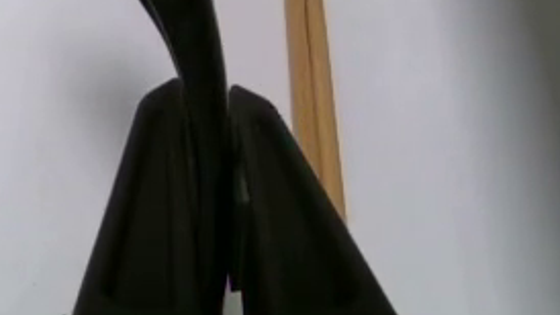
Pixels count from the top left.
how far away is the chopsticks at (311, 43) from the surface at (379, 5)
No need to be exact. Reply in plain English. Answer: Just about 27 mm.
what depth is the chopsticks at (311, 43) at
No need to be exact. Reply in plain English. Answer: Approximately 212 mm.
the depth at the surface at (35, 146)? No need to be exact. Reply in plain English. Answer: It's about 189 mm away.
